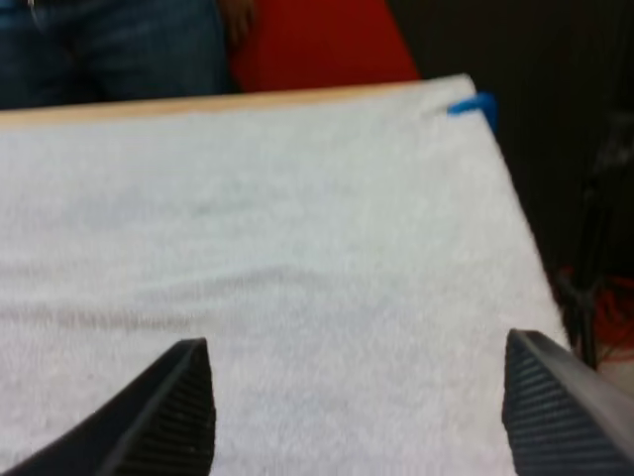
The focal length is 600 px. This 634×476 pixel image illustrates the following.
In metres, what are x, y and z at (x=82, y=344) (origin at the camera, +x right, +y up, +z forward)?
(-0.180, -0.073, 0.453)

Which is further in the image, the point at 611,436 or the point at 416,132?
the point at 416,132

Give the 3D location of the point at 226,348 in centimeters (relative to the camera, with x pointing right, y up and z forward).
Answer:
(-7.1, -7.4, 44.0)

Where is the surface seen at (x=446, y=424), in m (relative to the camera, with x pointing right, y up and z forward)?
(0.077, -0.112, 0.381)

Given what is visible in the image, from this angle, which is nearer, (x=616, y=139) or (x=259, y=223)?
(x=259, y=223)

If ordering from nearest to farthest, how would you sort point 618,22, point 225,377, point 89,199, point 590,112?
point 225,377 < point 89,199 < point 618,22 < point 590,112

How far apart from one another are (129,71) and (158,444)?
30.49 inches

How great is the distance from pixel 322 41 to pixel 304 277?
43.8 centimetres

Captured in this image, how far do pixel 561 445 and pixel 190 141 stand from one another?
2.043 feet

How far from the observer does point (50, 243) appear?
1.801 feet

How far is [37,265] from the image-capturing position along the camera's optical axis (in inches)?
20.74

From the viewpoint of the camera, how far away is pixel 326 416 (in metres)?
0.392

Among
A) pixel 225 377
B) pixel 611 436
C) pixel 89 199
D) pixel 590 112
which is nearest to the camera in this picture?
pixel 611 436

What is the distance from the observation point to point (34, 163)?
65.7 cm

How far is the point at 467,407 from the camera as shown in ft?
1.281

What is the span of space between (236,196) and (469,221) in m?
0.221

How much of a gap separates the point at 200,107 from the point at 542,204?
585 mm

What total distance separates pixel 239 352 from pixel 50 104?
0.569 m

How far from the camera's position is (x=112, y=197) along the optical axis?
596 mm

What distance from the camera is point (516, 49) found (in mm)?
825

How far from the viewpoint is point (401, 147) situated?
0.630 m

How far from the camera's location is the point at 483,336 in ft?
1.421
